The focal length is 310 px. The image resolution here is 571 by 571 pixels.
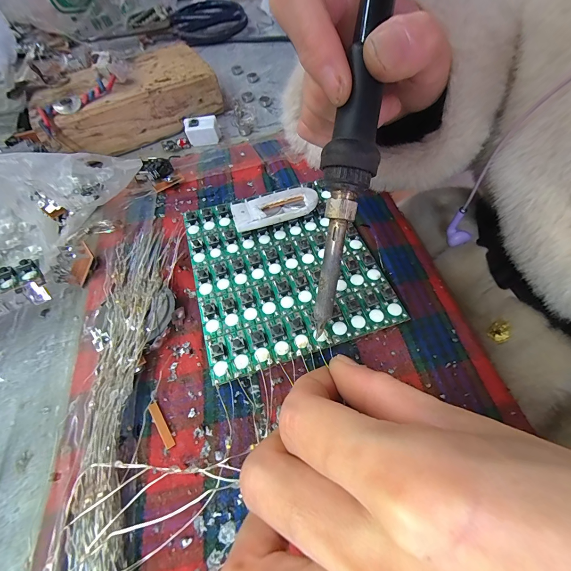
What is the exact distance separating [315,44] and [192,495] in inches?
7.01

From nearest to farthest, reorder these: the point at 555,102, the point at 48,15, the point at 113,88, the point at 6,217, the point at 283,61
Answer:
the point at 555,102 < the point at 6,217 < the point at 113,88 < the point at 283,61 < the point at 48,15

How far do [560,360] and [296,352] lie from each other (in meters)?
0.171

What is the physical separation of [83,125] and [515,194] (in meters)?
0.293

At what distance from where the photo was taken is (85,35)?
0.393 meters

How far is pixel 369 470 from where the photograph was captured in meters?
0.066

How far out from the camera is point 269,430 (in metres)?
0.136

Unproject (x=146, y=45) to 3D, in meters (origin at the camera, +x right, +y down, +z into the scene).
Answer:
(-0.177, -0.307, 0.389)

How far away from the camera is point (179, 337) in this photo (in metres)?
0.164

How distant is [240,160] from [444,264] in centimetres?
19.4

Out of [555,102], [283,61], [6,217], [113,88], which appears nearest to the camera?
[555,102]

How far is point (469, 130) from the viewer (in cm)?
15.2

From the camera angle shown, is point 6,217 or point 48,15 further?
point 48,15

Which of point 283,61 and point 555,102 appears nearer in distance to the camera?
point 555,102

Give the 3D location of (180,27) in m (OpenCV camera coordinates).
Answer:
(-0.134, -0.329, 0.386)

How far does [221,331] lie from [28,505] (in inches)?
4.04

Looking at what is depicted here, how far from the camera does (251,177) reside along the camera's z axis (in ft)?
0.751

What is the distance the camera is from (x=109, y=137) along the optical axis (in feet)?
0.812

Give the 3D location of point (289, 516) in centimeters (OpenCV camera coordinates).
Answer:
(0.1, 5.7, 7.8)

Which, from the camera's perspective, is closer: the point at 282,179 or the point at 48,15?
the point at 282,179

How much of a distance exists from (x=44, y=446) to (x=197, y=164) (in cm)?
19.8

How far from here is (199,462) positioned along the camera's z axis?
0.132m

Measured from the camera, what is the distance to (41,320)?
0.590ft
